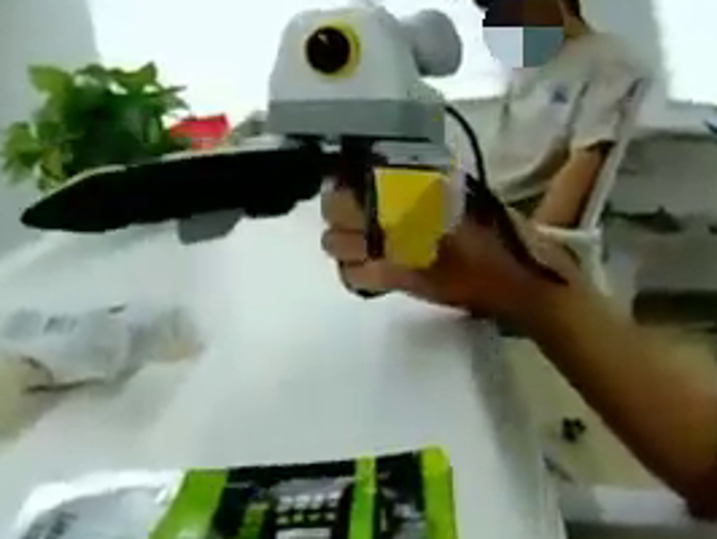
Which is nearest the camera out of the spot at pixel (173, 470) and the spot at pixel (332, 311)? spot at pixel (173, 470)
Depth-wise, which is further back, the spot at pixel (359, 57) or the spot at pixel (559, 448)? spot at pixel (559, 448)
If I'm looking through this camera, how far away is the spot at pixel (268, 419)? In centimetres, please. 24.1
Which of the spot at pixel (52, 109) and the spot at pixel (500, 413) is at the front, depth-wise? spot at pixel (500, 413)
